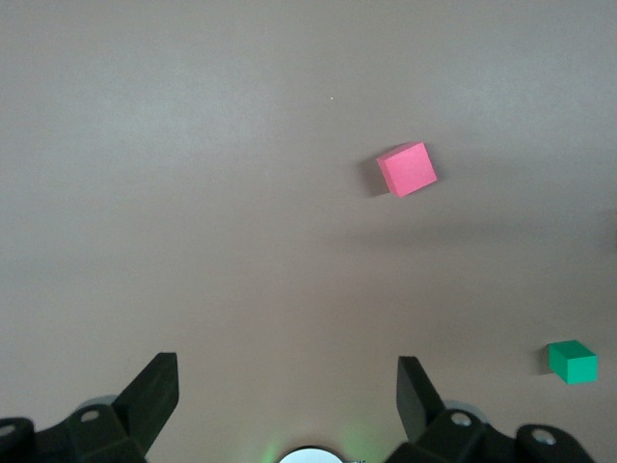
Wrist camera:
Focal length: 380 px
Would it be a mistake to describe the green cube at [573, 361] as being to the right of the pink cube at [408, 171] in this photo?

No

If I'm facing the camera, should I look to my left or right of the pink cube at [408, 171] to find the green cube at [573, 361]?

Left

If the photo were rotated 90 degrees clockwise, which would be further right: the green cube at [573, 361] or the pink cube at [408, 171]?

The pink cube

